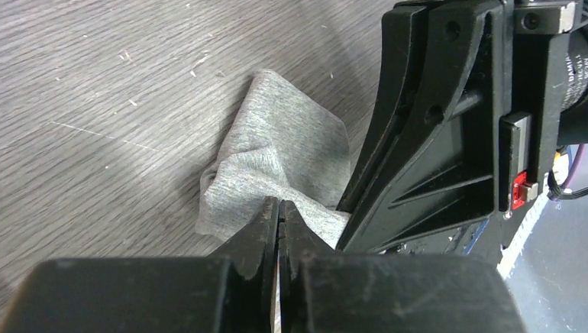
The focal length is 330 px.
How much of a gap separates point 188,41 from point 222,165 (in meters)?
0.074

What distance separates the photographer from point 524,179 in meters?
0.157

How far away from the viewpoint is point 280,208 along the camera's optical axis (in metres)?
0.130

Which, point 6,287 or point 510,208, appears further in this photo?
point 510,208

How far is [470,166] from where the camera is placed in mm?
159

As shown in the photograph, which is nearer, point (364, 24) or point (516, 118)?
point (516, 118)

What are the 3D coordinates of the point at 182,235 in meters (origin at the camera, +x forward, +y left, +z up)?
(0.166, 0.057, -0.035)

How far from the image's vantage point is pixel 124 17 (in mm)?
155

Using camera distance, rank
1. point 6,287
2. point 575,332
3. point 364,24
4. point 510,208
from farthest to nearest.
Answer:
point 575,332, point 364,24, point 510,208, point 6,287

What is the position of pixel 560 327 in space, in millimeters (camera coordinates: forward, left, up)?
(392, -310, -187)

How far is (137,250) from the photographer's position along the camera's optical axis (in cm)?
15.4

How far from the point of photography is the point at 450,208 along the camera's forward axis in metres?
0.170

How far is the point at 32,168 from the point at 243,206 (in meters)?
0.090

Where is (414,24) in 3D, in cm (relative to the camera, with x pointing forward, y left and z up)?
(14.5, -5.2, 6.2)

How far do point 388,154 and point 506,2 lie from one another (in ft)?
0.237

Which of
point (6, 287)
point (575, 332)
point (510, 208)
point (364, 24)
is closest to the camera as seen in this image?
point (6, 287)

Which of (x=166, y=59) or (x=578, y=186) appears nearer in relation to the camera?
(x=166, y=59)

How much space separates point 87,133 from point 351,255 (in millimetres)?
150

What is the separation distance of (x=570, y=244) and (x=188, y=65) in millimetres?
492

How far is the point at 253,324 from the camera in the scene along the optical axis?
0.057 meters

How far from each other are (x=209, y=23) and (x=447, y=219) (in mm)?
162

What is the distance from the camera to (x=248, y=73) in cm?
19.0

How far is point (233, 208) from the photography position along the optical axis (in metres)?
0.141
